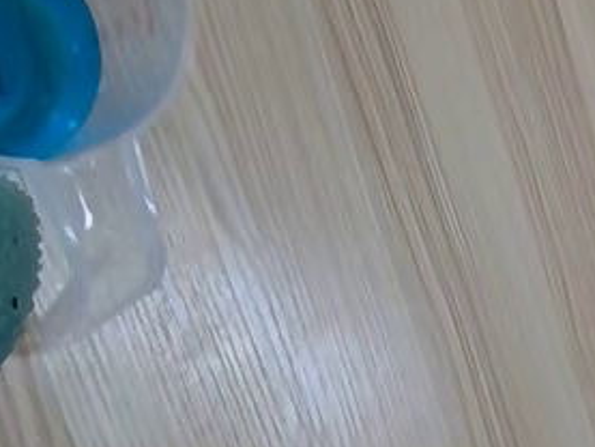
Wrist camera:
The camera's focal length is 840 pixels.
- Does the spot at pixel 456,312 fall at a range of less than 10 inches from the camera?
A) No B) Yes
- A) No
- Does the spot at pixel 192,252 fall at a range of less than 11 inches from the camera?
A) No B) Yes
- A) No
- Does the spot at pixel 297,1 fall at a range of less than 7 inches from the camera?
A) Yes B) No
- B) No
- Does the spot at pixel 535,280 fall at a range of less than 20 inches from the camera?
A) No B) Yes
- B) Yes
